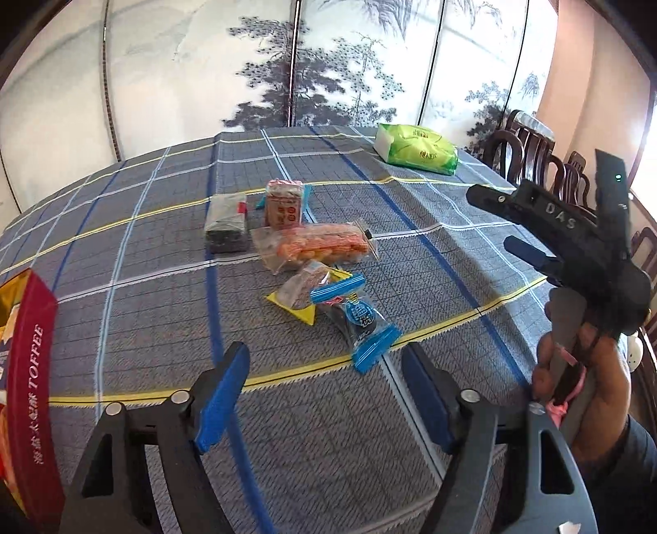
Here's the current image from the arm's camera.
**Question:** Estimate the real-world distance between the checked tablecloth at pixel (164, 255) and the point at (255, 107).
a) 0.30 m
b) 0.55 m
**Answer:** b)

**Question:** camera to the point at (255, 107) distance pls
a) 1.29 m
b) 0.54 m
c) 0.83 m
**Answer:** b)

**Question:** For this image, determine the depth of the checked tablecloth at pixel (164, 255).
a) 0.13 m
b) 0.08 m
c) 0.21 m
d) 0.34 m
**Answer:** c)

**Question:** Need depth of the point at (339, 482) from the camera.
a) 0.11 m
b) 0.21 m
**Answer:** a)

**Question:** From this vantage point, how far off is the point at (245, 169)?
a) 0.22 m
b) 0.49 m
c) 0.15 m
d) 0.33 m
**Answer:** d)

**Question:** Estimate depth: the point at (501, 293).
a) 0.21 m
b) 0.06 m
c) 0.11 m
d) 0.42 m
**Answer:** a)

**Question:** How far away does the point at (356, 473) sit from the point where this was shot?
a) 0.04 m
b) 0.11 m
c) 0.06 m
**Answer:** b)

